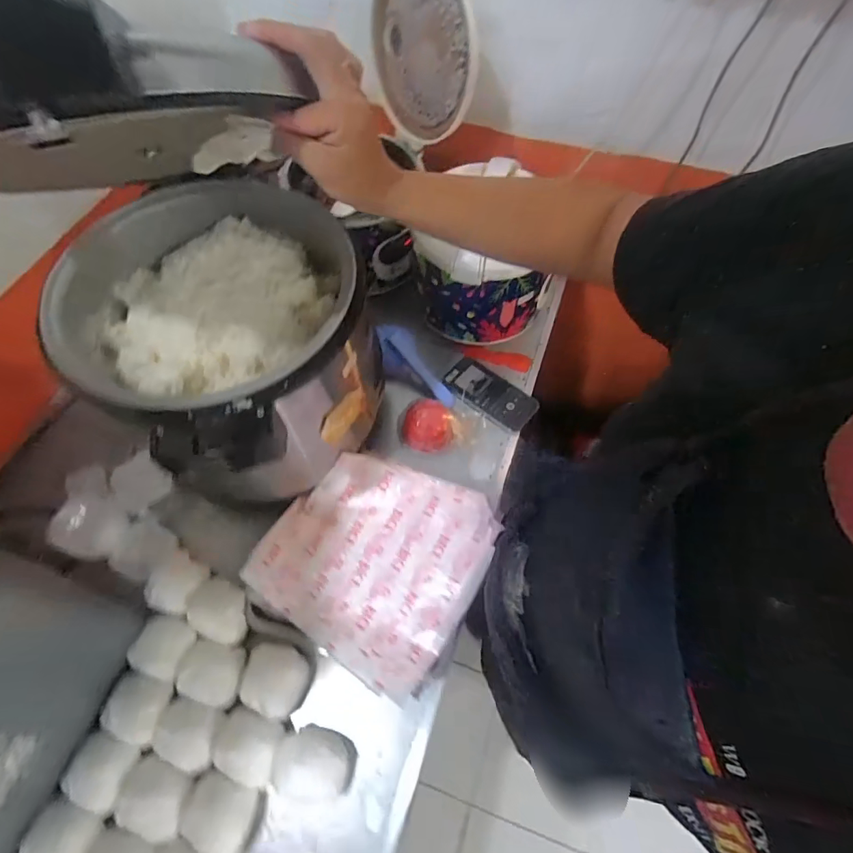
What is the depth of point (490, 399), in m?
0.832
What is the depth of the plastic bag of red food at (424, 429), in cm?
78.6
